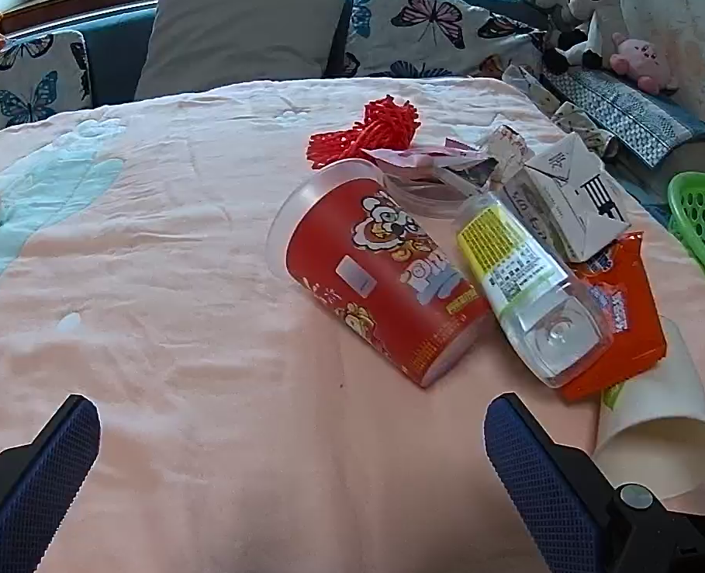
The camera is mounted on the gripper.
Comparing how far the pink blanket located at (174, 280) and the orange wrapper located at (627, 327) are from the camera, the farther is the pink blanket.
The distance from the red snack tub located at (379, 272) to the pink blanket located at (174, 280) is 6.3in.
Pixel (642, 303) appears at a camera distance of 8.7in.
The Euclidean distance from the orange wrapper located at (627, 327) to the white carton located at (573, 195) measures 3.1in.
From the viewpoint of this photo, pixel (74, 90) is 42.8in away.
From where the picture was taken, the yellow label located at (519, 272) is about 8.9in away.
